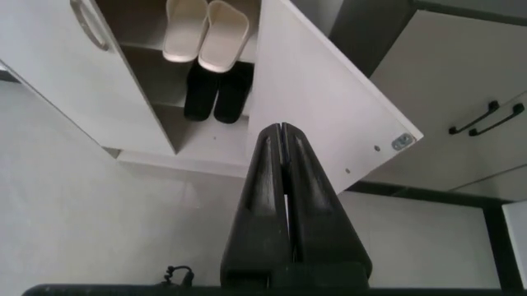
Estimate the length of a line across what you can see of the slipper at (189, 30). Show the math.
True size ≈ 8.3 cm
Edge pixels: (166, 29), (205, 32)
Size in pixels = √((205 − 166)² + (32 − 29)²) = 39 px
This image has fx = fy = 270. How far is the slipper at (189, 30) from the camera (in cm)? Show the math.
Depth = focal length × true size / size in pixels = 270 × 8.3 / 39 = 57.5 cm
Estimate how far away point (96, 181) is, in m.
1.01
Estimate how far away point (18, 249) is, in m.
0.93
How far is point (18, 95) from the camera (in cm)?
110.4
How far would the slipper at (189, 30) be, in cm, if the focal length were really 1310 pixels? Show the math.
Depth = focal length × true size / size in pixels = 1310 × 8.3 / 39 = 278.8 cm
